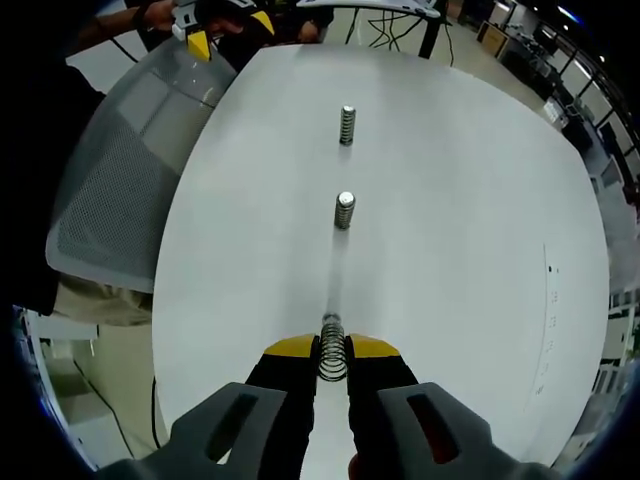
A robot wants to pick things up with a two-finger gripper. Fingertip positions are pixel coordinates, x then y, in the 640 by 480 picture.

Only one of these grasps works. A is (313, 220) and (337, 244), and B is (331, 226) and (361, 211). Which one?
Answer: B

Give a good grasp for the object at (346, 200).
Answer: [[314, 229], [371, 199]]

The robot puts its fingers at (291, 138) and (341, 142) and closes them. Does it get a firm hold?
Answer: No

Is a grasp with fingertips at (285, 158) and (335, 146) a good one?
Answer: No

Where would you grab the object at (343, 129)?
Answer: [[324, 132], [368, 125]]

